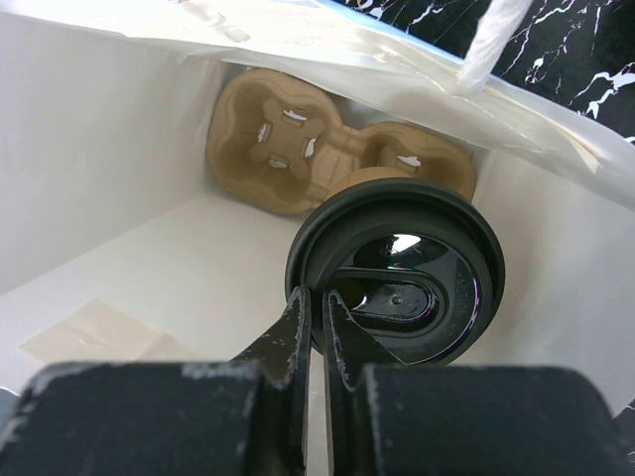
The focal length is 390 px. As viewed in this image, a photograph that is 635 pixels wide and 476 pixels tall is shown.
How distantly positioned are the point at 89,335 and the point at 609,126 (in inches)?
14.93

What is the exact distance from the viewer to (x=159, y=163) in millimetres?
260

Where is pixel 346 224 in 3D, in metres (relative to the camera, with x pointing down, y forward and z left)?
(-0.006, 0.142, -0.009)

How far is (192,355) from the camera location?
0.18 metres

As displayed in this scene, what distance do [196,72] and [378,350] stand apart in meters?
0.25

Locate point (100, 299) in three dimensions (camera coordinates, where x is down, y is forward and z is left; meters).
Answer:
(0.027, 0.182, 0.104)

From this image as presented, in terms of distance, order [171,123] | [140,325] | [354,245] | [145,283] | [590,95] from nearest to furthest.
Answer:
[354,245], [140,325], [145,283], [171,123], [590,95]

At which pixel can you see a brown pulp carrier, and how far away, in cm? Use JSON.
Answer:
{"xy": [288, 139], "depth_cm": 35.2}

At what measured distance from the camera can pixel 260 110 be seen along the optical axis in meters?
0.34

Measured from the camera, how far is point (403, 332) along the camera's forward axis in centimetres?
15.1

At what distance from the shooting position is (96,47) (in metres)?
0.17

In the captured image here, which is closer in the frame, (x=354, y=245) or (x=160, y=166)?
(x=354, y=245)

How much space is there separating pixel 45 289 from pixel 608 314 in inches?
8.53

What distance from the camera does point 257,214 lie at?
33.7 cm

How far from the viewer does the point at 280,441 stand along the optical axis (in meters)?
0.06

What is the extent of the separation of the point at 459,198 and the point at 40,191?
172 mm

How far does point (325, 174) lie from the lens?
0.31m

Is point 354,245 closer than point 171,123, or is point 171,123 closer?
point 354,245

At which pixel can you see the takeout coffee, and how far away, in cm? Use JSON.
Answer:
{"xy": [417, 258], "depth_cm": 14.2}
